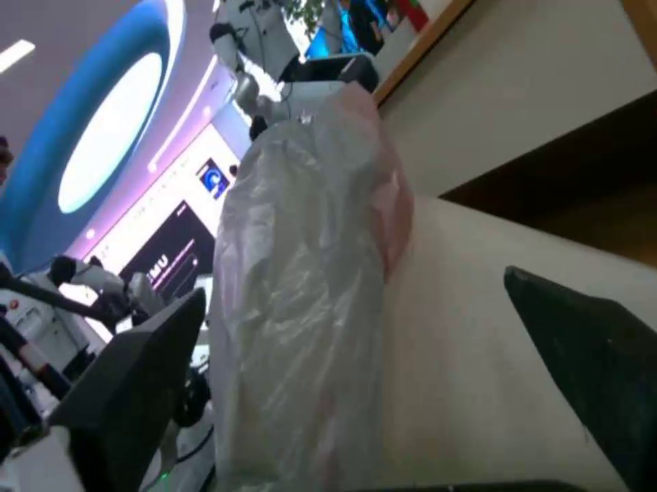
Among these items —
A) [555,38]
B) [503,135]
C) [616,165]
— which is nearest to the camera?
[555,38]

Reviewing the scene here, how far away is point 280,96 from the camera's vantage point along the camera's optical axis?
164.8 cm

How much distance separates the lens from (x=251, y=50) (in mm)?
1679

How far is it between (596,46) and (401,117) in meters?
0.245

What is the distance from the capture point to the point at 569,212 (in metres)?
0.595

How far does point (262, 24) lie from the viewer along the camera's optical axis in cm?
166.9

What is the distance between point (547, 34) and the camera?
33.5 centimetres

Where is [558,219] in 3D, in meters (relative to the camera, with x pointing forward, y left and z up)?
(0.607, -0.425, 0.043)

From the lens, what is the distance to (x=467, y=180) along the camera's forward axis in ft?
1.672

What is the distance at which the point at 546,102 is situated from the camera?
1.230 ft

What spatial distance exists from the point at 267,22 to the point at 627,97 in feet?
5.440

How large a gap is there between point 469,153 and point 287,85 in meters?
1.407

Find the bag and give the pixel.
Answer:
(302, 320)

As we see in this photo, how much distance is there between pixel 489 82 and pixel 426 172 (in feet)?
0.544

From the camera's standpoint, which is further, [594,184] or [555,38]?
[594,184]

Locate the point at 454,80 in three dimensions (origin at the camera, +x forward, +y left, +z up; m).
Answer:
(0.424, -0.163, 0.163)

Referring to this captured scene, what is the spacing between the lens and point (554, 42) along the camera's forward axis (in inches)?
13.20

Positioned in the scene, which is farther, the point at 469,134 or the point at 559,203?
the point at 559,203
